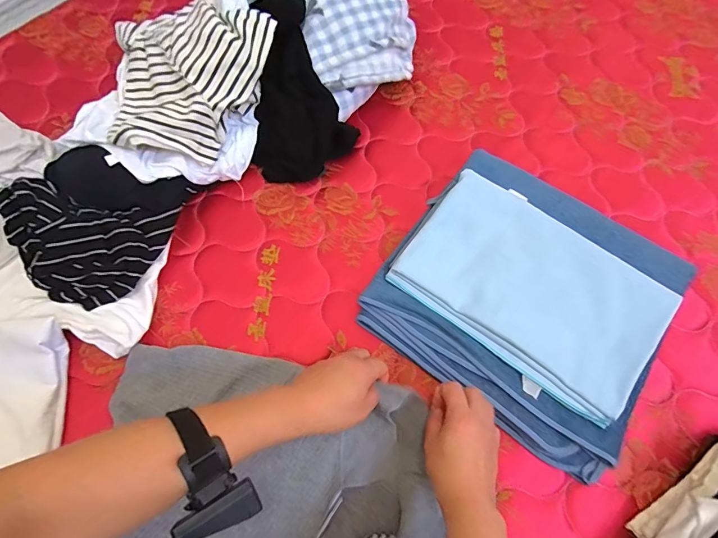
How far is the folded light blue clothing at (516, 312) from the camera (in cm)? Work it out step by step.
Opposite edges: (422, 225), (645, 366)
True size ≈ 33.7 cm
Size in pixels = √((645 - 422)² + (366 - 225)²) = 264 px
Focal length ≈ 410 px
Depth = focal length × true size / size in pixels = 410 × 33.7 / 264 = 52.3 cm
